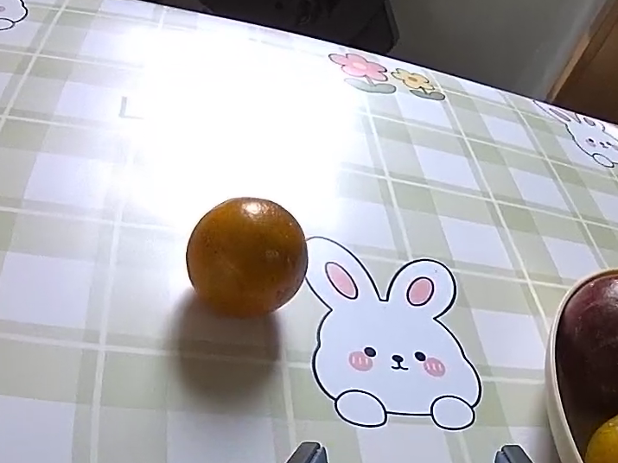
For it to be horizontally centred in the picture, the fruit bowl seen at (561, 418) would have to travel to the left.
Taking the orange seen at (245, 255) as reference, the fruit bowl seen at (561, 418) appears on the right side in the photo.
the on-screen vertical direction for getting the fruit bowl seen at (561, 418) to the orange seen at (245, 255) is up
